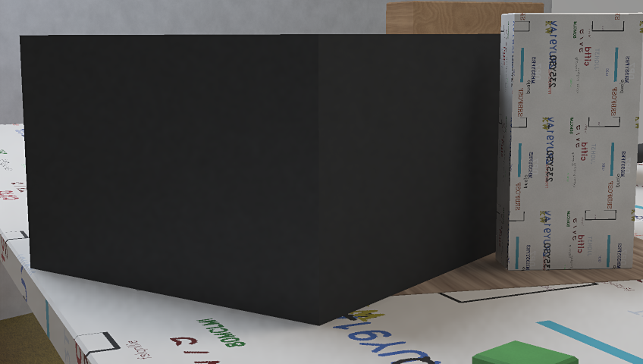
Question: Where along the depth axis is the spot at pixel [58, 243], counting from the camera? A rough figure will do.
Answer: 71 cm

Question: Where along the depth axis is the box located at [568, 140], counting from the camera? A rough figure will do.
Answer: 71 cm

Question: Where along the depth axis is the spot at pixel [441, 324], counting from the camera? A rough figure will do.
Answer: 59 cm

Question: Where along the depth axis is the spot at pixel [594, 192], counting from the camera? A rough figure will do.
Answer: 71 cm

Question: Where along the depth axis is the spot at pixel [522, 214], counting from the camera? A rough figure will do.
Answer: 71 cm

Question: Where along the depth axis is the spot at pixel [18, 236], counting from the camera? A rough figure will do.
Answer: 85 cm

